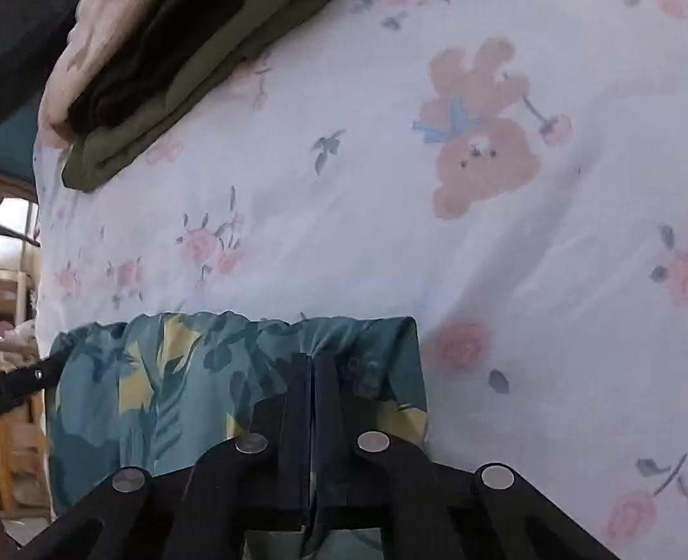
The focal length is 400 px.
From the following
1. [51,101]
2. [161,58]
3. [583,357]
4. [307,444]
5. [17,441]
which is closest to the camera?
[307,444]

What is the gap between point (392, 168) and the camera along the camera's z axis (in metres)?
0.15

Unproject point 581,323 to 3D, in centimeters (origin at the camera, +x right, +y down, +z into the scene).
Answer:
(7.5, 1.4, 10.9)

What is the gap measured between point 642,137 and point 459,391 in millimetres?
107

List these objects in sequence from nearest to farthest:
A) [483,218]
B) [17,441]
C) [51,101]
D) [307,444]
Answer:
1. [307,444]
2. [483,218]
3. [51,101]
4. [17,441]

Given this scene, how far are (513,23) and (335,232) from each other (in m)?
0.12

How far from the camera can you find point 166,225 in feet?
0.73

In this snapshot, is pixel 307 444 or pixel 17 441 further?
pixel 17 441

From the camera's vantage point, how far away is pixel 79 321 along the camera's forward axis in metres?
0.27

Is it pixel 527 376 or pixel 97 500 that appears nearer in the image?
pixel 97 500

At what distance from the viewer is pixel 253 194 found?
18.8 cm

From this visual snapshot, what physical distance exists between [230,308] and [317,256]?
54 millimetres

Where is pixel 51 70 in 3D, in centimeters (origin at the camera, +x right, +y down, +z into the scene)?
(-41.7, -30.1, 39.7)

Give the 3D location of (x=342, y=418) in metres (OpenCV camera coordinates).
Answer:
(0.000, 0.031, 0.087)

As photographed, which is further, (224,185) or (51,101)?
(51,101)

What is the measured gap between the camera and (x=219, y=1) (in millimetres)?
165

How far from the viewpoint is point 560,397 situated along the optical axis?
0.11 meters

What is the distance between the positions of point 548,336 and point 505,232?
37 mm

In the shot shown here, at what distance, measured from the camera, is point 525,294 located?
120 mm

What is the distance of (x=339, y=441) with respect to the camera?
0.08 metres

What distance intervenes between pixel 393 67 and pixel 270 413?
14.6cm

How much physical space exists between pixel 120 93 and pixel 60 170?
0.624ft

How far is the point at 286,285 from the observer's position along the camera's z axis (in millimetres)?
170
